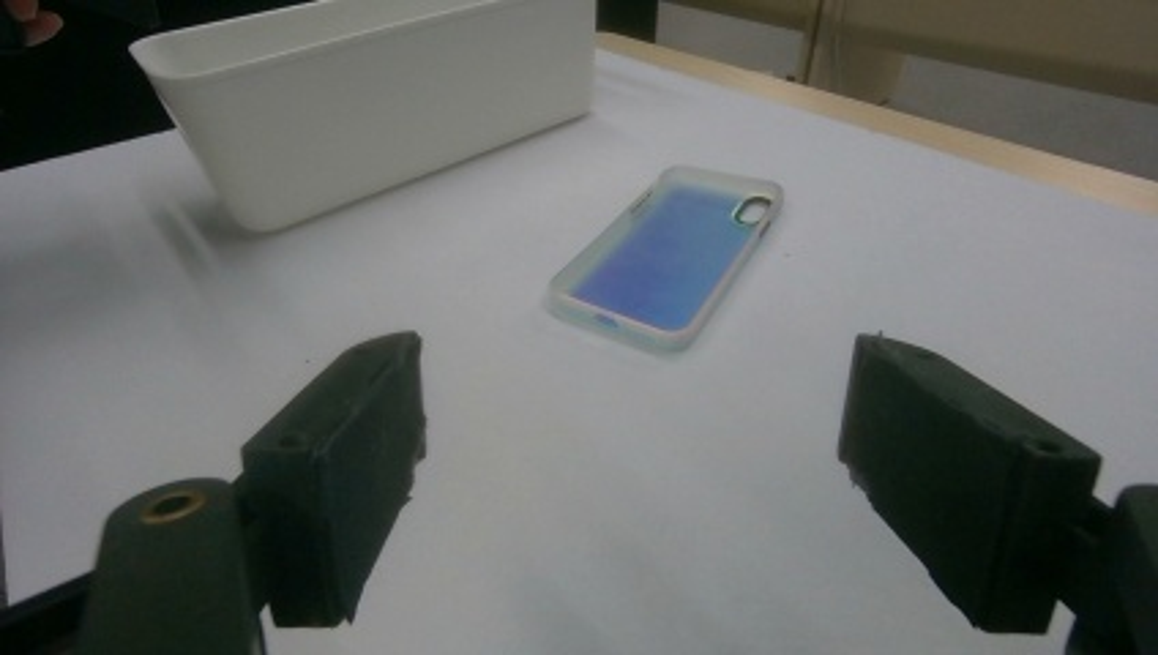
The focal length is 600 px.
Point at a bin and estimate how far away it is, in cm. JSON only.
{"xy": [370, 115], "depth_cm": 34.2}
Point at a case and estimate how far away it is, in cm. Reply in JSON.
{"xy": [667, 252], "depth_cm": 31.5}
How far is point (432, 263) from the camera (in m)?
0.32
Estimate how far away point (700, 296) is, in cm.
28.8
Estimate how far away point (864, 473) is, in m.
0.09
